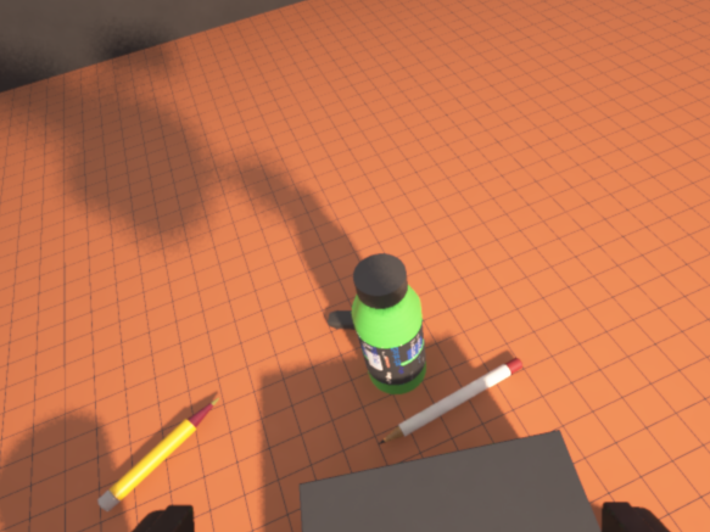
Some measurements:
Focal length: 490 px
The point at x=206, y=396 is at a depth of 37 cm.
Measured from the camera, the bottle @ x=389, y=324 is 28 cm away.
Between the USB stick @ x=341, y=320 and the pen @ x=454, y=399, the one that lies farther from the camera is the USB stick.
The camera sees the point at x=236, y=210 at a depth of 50 cm.
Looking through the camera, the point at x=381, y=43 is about 66 cm away.
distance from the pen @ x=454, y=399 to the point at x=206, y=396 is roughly 18 cm
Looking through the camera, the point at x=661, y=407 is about 31 cm away.
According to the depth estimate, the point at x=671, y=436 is 30 cm from the camera.
